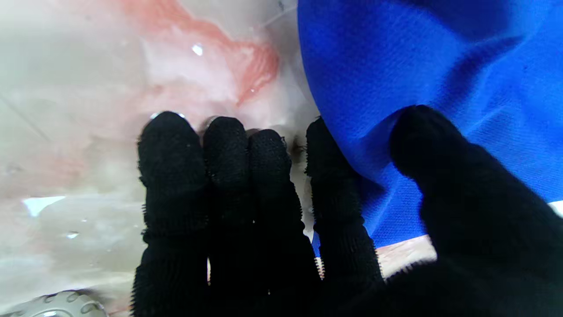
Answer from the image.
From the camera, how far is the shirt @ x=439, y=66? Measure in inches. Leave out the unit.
3.7
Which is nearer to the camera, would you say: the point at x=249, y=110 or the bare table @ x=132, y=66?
bare table @ x=132, y=66
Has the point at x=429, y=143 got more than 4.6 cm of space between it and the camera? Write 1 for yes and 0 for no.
1
